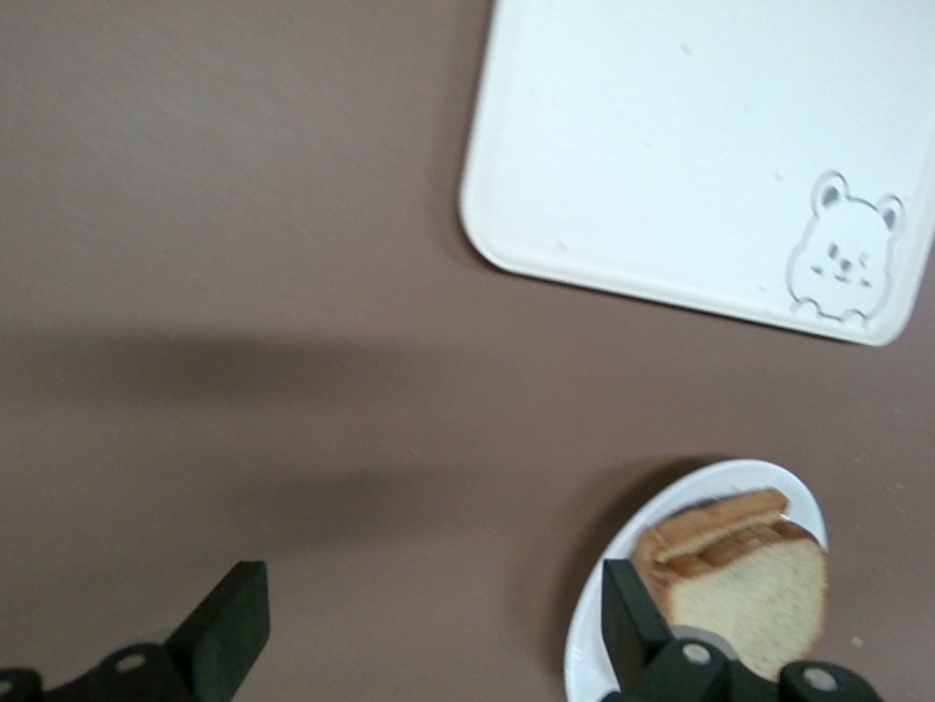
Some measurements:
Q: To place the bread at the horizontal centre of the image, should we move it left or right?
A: left
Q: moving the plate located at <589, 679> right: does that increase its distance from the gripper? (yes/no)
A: yes
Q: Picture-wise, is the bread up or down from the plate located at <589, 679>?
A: up
